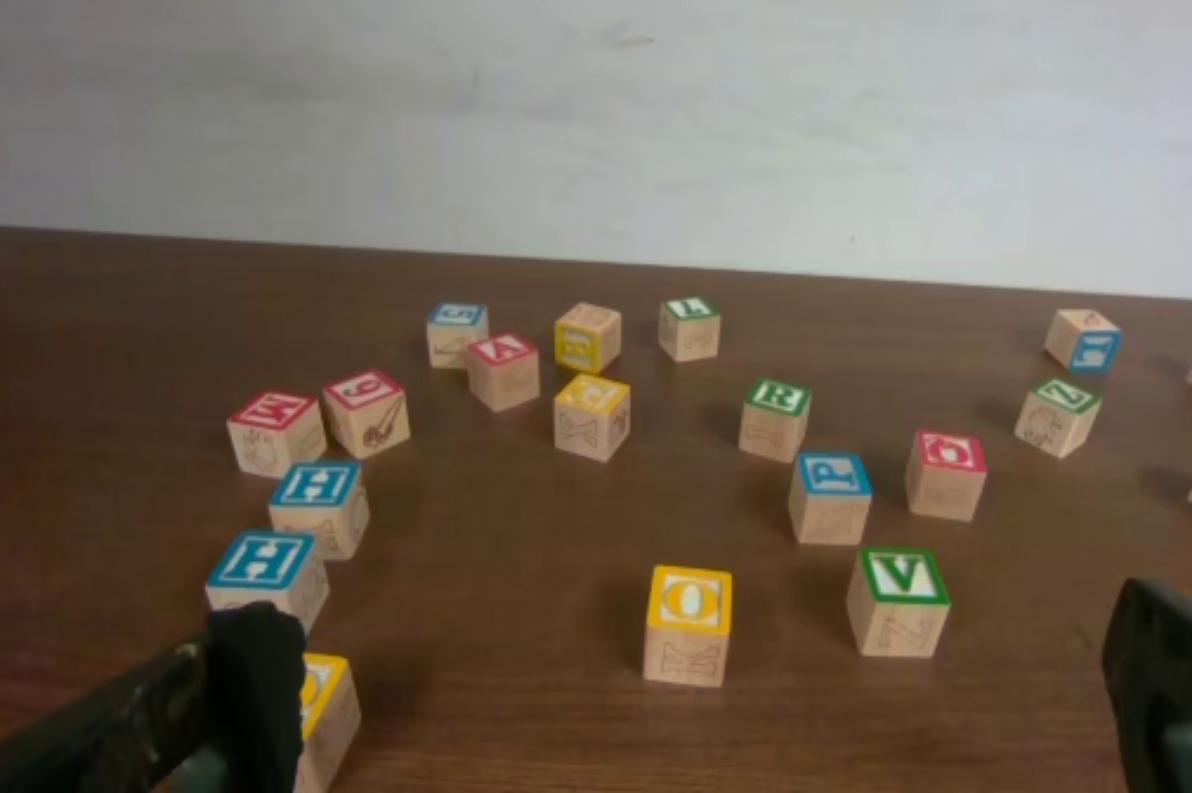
How broad is the block at [688, 636], in centimetres?
3.1
How far into the scene is the cube at [279, 440], counting from the camera, in centimetres?
36.9
Find the depth of the block at [688, 636]. In centimetres, please.
27.9
